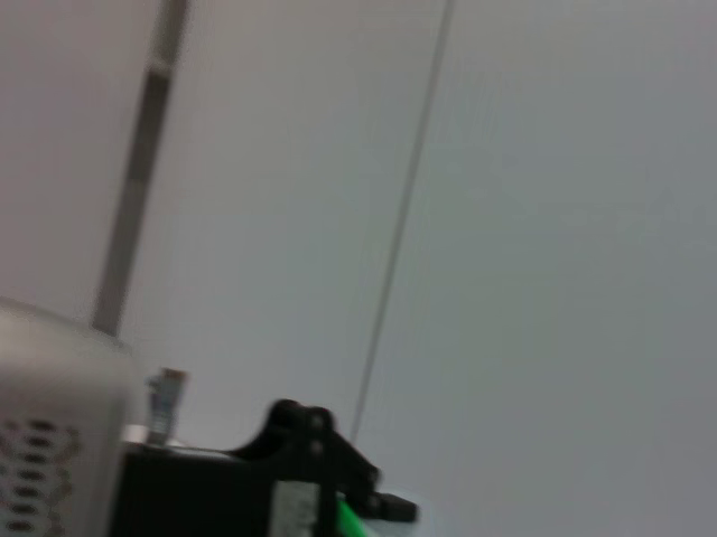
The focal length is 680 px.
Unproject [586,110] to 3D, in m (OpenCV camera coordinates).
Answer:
(0.166, -0.121, 0.515)

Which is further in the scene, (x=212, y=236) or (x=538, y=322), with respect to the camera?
(x=212, y=236)

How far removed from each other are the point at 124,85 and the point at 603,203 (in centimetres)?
68.5

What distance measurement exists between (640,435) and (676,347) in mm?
64

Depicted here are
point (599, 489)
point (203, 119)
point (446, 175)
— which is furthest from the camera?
point (203, 119)

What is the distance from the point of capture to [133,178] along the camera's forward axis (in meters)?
0.96

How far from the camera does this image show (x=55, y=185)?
0.88 meters

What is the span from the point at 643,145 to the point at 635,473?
0.744ft

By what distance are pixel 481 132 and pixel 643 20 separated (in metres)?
0.14

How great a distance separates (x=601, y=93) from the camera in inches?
20.06

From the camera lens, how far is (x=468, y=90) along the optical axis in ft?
1.94

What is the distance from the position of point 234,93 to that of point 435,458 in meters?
0.51

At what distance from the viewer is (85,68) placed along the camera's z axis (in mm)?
884

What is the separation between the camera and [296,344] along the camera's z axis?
691 mm

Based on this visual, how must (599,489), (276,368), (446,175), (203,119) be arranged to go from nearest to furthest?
(599,489) → (446,175) → (276,368) → (203,119)

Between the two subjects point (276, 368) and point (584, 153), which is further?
point (276, 368)

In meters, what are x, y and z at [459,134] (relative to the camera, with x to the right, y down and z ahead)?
(0.081, -0.118, 0.589)

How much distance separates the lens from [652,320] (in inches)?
18.33

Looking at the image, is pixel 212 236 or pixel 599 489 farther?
pixel 212 236

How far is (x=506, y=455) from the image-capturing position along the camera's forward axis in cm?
51.8

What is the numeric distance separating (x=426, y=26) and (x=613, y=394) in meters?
0.37

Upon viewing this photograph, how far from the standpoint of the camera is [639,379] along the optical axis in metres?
0.47

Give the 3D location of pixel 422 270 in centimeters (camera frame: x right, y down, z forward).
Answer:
(5.0, 0.0, 59.5)
